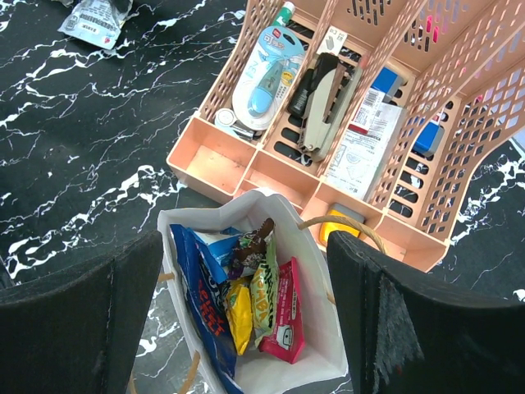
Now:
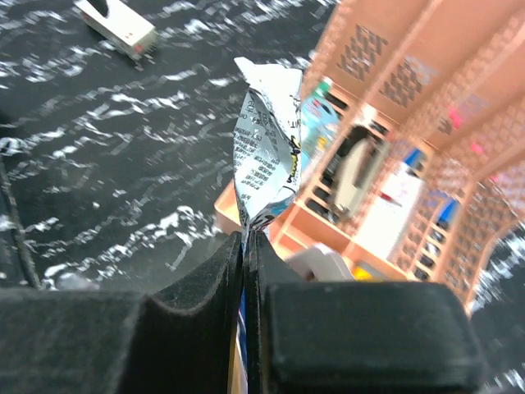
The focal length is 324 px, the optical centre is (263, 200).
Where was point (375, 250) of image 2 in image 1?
[349, 190]
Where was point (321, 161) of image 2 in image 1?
[286, 98]
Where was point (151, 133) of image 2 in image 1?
[99, 90]
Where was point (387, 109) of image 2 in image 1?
[359, 31]
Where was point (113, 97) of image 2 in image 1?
[51, 53]
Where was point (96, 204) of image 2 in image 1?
[50, 174]
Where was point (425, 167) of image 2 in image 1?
[404, 93]
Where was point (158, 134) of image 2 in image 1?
[107, 90]
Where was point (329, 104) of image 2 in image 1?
[292, 33]
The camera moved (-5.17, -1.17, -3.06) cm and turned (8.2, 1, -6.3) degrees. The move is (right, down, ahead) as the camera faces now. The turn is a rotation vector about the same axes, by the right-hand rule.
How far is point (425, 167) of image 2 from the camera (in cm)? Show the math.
Same point in image 1: (404, 93)
Lens distortion: small
Corrected for the turn = (404, 93) rotated by (-8.2, -1, 6.3) degrees = (401, 158)
Disparity in x = 401 - 425 = -24 px
Pixels from centre = 401 - 263 = 138 px
Depth = (focal length × move right - pixels from centre × move ahead) / disparity = (324 × (-5.17) - 138 × (-3.06)) / (-24) = (-1675.08 - (-422.28)) / (-24) = -1252.8 / (-24) = 52.2 cm
